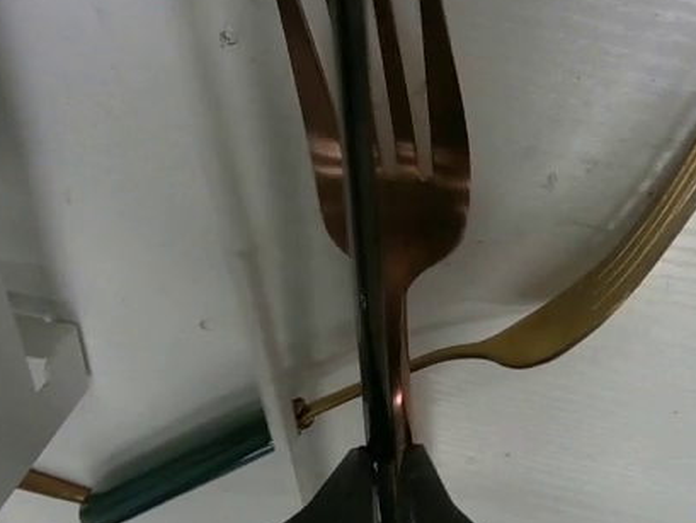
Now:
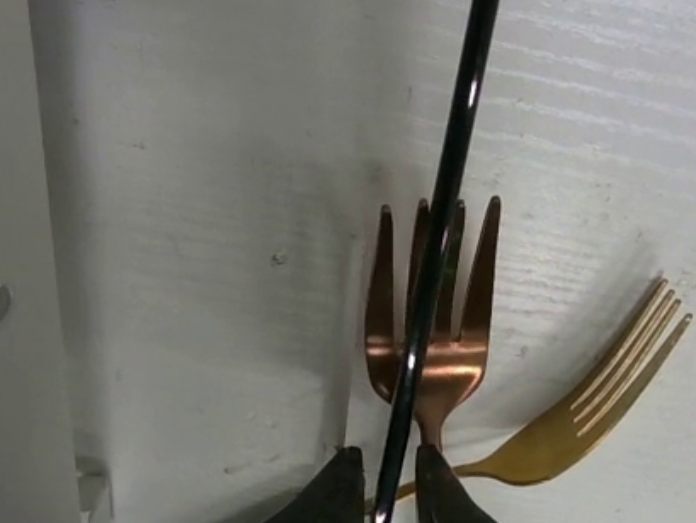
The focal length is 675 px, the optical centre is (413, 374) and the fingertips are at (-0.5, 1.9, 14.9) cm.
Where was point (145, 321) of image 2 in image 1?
[85, 123]
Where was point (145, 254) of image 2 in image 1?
[70, 32]
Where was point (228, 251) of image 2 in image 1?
[166, 26]
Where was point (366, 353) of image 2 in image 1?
[315, 172]
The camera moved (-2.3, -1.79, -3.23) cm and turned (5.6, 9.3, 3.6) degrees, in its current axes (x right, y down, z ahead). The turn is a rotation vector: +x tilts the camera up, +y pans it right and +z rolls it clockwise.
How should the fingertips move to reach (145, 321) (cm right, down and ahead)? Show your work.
Same point in image 1: (85, 123)
Lens distortion: small
With the camera's turn undone = (85, 123) rotated by (-5.6, -9.3, -3.6) degrees = (-65, 201)
Parallax in x = -65 - 145 = -210 px
Pixels from centre = -65 - 413 = -478 px
Depth = (focal length * move right - pixels from centre * move ahead) / parallax = (675 * (-2.3) - (-478) * (-3.23)) / (-210) = (-1552.5 - 1543.94) / (-210) = -3096.44 / (-210) = 14.7 cm
Right of the camera = (x - centre x) * depth / focal length = (145 - 413) * 14.7 / 675 = -5.8 cm
Down from the camera = (y - centre y) * depth / focal length = (321 - 374) * 14.7 / 675 = -1.2 cm
Offset = (right, down, depth) - fingertips = (-5.8, -1.2, 14.7) - (-0.5, 1.9, 14.9) = (-5.3, -3.1, -0.2) cm
Between the fingers? no
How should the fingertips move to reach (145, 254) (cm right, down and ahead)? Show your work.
Same point in image 1: (70, 32)
Lens distortion: small
With the camera's turn undone = (70, 32) rotated by (-5.6, -9.3, -3.6) degrees = (-83, 107)
Parallax in x = -83 - 145 = -228 px
Pixels from centre = -83 - 413 = -496 px
Depth = (focal length * move right - pixels from centre * move ahead) / parallax = (675 * (-2.3) - (-496) * (-3.23)) / (-228) = (-1552.5 - 1602.08) / (-228) = -3154.58 / (-228) = 13.8 cm
Right of the camera = (x - centre x) * depth / focal length = (145 - 413) * 13.8 / 675 = -5.5 cm
Down from the camera = (y - centre y) * depth / focal length = (254 - 374) * 13.8 / 675 = -2.5 cm
Offset = (right, down, depth) - fingertips = (-5.5, -2.5, 13.8) - (-0.5, 1.9, 14.9) = (-5.0, -4.4, -1.1) cm
Between the fingers? no
